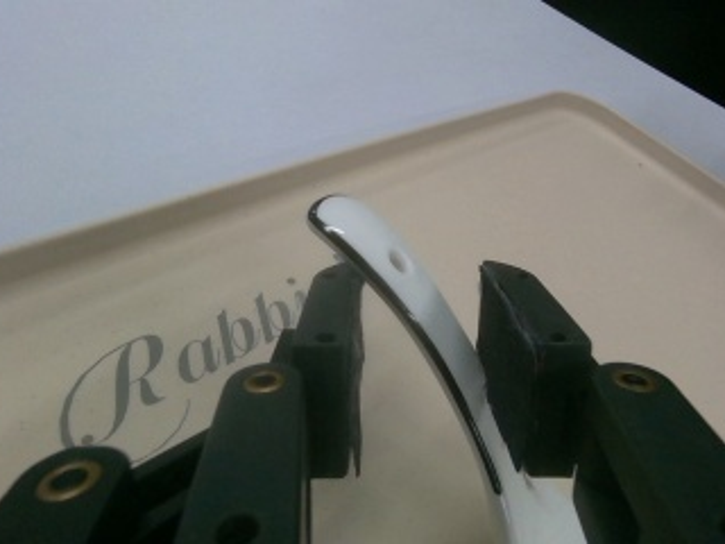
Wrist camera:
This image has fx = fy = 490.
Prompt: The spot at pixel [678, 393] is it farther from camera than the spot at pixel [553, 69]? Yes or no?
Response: No.

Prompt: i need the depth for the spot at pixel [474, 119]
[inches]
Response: 10.5 inches.

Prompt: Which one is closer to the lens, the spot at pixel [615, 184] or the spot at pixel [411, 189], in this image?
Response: The spot at pixel [411, 189].

